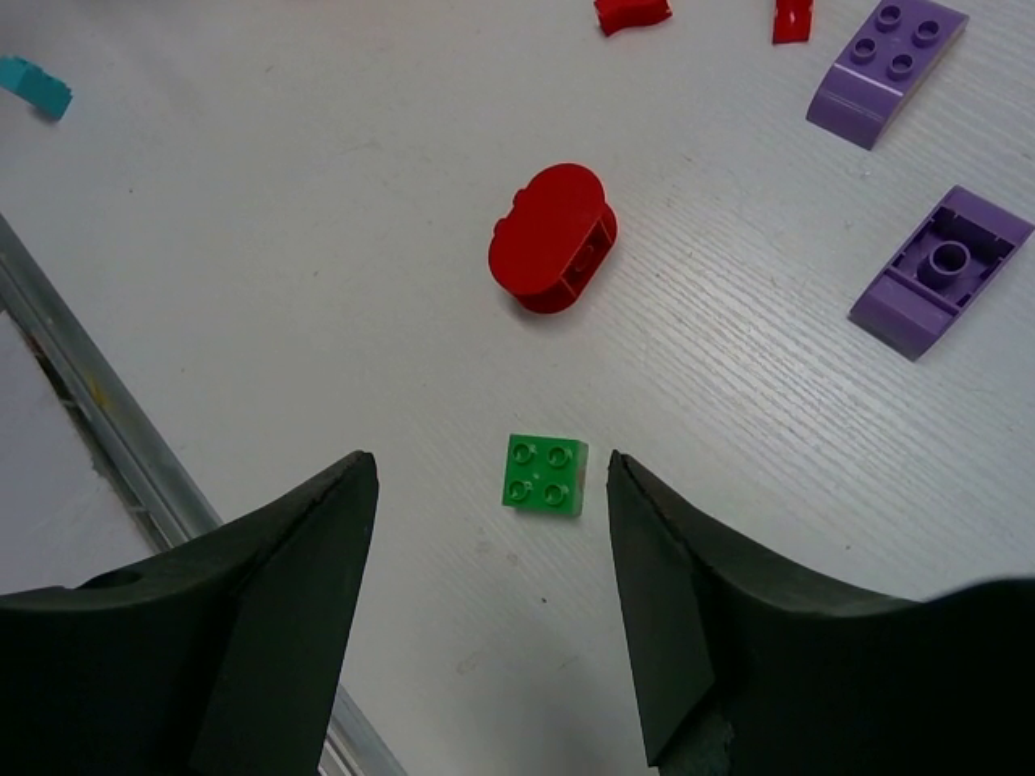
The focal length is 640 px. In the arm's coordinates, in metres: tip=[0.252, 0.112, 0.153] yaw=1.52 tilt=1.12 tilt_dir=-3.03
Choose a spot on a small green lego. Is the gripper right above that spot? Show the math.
Small green lego: pixel (545, 472)
Spot straight below the gripper: (600, 498)
Gap right in the image: about -0.021 m
Gap up in the image: about 0.010 m
Image right, in the arm's axes = (cos(yaw), sin(yaw)) = (cos(1.52), sin(1.52)) = (0.051, 0.999)
Image up, in the arm's axes = (-sin(yaw), cos(yaw)) = (-0.999, 0.051)
Move = gap right * image right + gap up * image up = -0.021 * (0.051, 0.999) + 0.010 * (-0.999, 0.051) = (-0.011, -0.020) m
New position = tip + move = (0.252, 0.112) + (-0.011, -0.020) = (0.241, 0.092) m
Distance to move = sqrt((-0.011)^2 + (-0.020)^2) = 0.023 m
Lined up (within 0.02 m)? 0.023 >= 0.02, so no
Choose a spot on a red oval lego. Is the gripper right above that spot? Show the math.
Red oval lego: pixel (552, 256)
Spot straight below the gripper: (600, 498)
Gap right in the image: about -0.013 m
Gap up in the image: about 0.101 m
Image right, in the arm's axes = (cos(yaw), sin(yaw)) = (cos(1.52), sin(1.52)) = (0.051, 0.999)
Image up, in the arm's axes = (-sin(yaw), cos(yaw)) = (-0.999, 0.051)
Move = gap right * image right + gap up * image up = -0.013 * (0.051, 0.999) + 0.101 * (-0.999, 0.051) = (-0.102, -0.008) m
New position = tip + move = (0.252, 0.112) + (-0.102, -0.008) = (0.150, 0.104) m
Distance to move = sqrt((-0.102)^2 + (-0.008)^2) = 0.102 m
Lined up (within 0.02 m)? 0.102 >= 0.02, so no
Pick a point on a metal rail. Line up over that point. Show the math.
Metal rail: pixel (97, 421)
Spot straight below the gripper: (600, 498)
Gap right in the image: about -0.317 m
Gap up in the image: about 0.049 m
Image right, in the arm's axes = (cos(yaw), sin(yaw)) = (cos(1.52), sin(1.52)) = (0.051, 0.999)
Image up, in the arm's axes = (-sin(yaw), cos(yaw)) = (-0.999, 0.051)
Move = gap right * image right + gap up * image up = -0.317 * (0.051, 0.999) + 0.049 * (-0.999, 0.051) = (-0.065, -0.314) m
New position = tip + move = (0.252, 0.112) + (-0.065, -0.314) = (0.187, -0.202) m
Distance to move = sqrt((-0.065)^2 + (-0.314)^2) = 0.321 m
Lined up already (within 0.02 m)? 0.321 >= 0.02, so no
